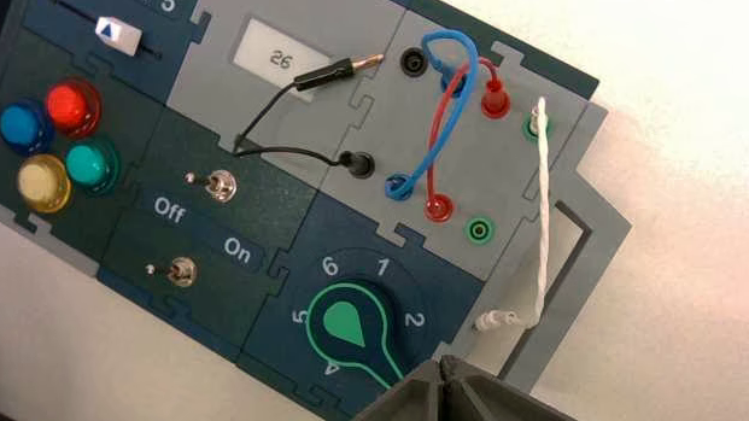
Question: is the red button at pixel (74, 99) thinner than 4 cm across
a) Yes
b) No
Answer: a) Yes

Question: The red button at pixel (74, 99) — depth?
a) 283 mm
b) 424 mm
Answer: a) 283 mm

